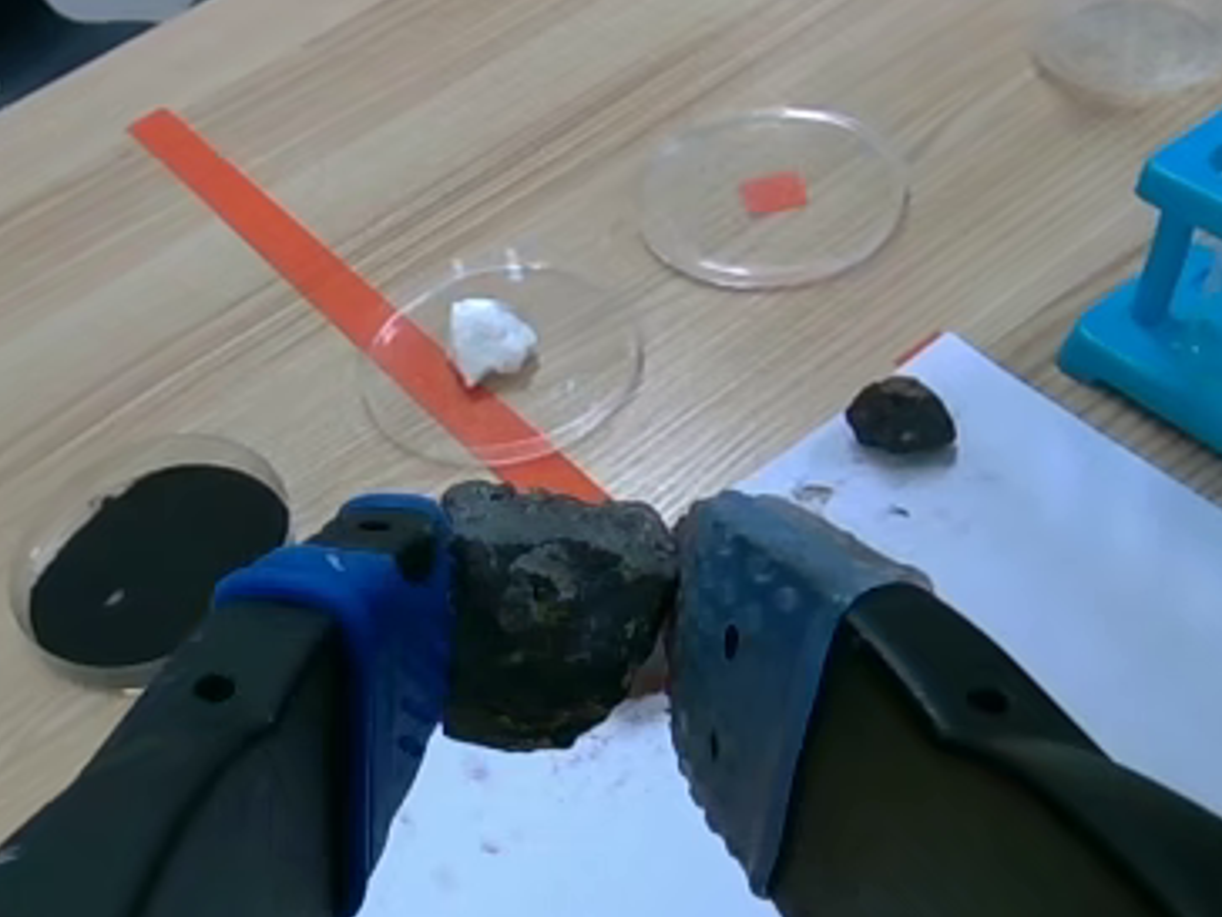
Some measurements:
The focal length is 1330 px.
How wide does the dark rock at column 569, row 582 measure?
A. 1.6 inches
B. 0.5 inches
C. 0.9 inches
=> C.
